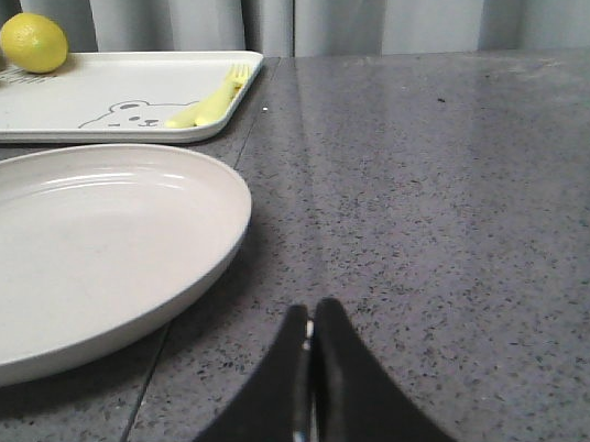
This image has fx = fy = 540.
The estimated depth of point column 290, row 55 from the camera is 69 cm.
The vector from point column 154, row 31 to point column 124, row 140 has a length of 35 cm.
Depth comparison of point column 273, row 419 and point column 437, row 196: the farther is point column 437, row 196.
